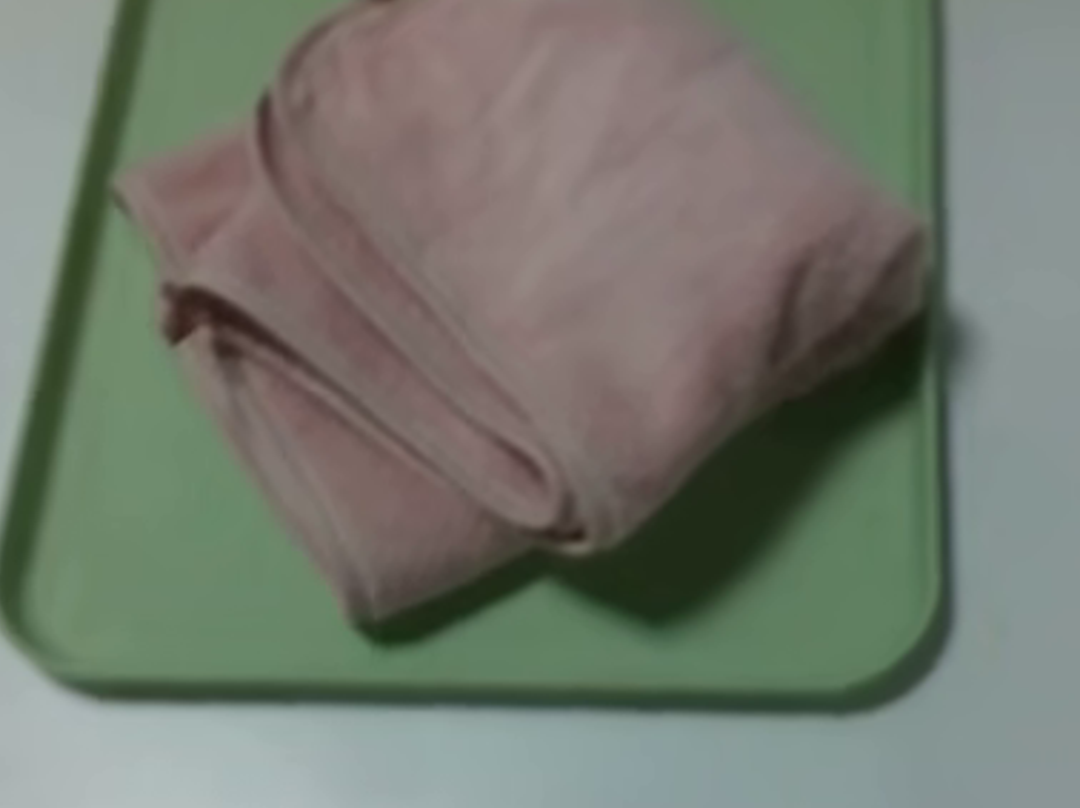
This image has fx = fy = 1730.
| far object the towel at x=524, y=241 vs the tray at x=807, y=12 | the tray |
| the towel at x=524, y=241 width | 18 cm |
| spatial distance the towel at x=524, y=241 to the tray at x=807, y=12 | 15 cm |
